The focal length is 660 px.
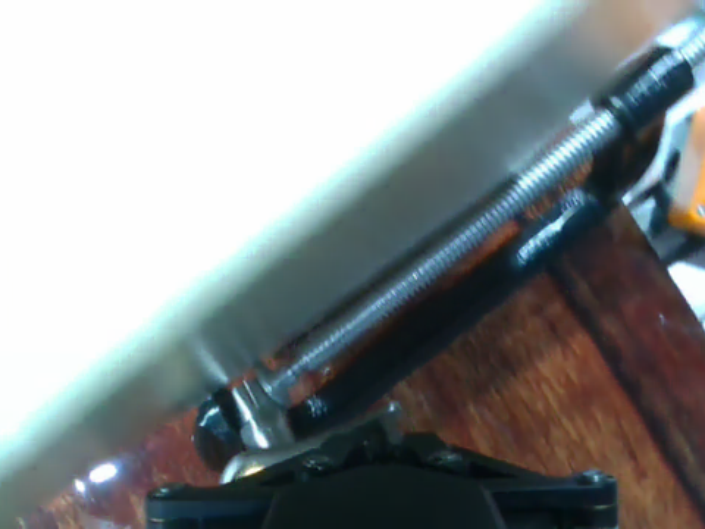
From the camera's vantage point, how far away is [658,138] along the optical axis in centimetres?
33.1

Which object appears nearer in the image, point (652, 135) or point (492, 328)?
point (652, 135)

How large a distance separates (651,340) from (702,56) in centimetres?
18.1

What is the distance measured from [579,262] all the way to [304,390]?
18.7 cm

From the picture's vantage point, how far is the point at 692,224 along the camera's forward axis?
0.354 metres

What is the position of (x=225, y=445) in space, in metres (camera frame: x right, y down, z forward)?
(-0.054, 0.078, 0.291)

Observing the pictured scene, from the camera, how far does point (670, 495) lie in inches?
15.71

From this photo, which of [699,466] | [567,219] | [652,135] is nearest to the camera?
[652,135]

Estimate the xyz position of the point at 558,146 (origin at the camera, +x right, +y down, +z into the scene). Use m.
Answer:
(0.092, -0.053, 0.290)

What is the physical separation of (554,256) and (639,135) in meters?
0.095

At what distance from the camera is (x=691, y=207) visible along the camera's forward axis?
34.5 centimetres

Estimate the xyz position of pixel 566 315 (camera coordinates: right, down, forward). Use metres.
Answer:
(0.133, 0.032, 0.407)

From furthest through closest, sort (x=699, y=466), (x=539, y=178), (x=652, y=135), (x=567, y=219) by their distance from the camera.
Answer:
1. (x=699, y=466)
2. (x=567, y=219)
3. (x=652, y=135)
4. (x=539, y=178)

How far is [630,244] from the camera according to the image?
40.4cm

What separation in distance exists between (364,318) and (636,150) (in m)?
0.159

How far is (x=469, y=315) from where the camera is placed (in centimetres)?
37.7

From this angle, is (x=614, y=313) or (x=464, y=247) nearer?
(x=464, y=247)

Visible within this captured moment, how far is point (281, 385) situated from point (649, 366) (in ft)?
0.791

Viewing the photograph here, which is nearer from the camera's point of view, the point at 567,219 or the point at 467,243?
the point at 467,243

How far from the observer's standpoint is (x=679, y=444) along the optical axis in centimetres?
39.9

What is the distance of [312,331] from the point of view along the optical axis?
0.967ft

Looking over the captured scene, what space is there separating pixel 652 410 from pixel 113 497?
33.9 centimetres

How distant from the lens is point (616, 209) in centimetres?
40.6
